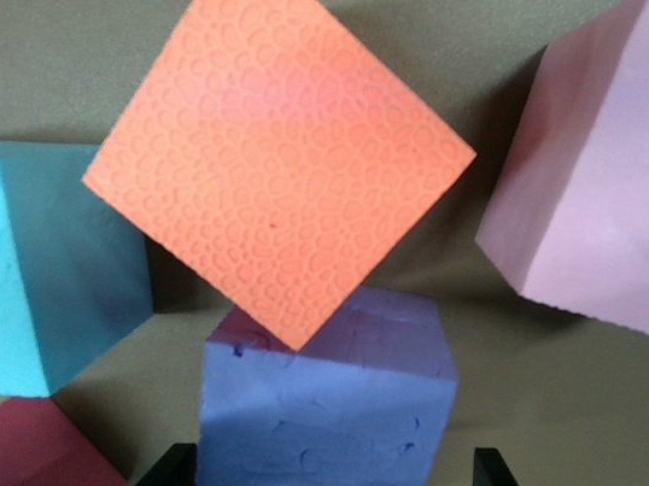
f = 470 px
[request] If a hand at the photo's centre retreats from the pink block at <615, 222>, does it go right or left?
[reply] left
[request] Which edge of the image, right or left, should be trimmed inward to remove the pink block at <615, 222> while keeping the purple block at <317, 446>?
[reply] right
